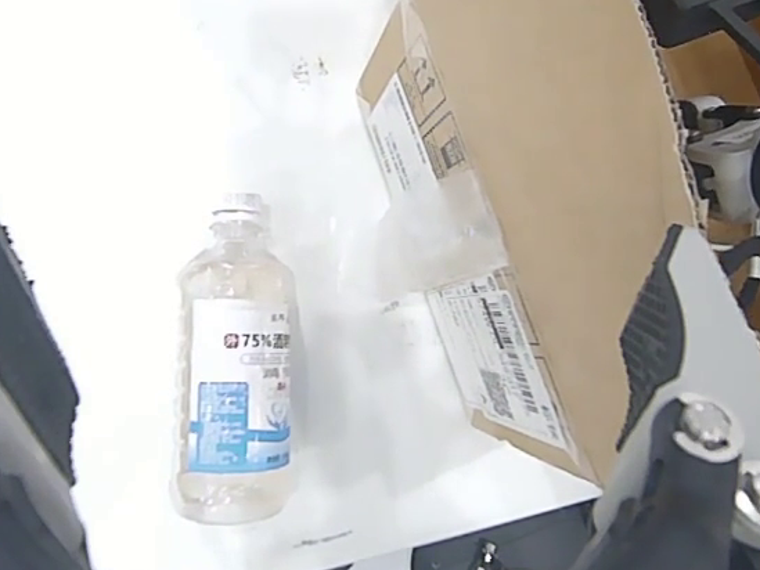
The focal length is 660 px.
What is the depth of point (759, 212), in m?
0.31
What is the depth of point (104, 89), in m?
0.43
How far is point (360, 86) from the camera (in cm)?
43.3
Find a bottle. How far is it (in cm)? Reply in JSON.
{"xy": [237, 292], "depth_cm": 37.1}
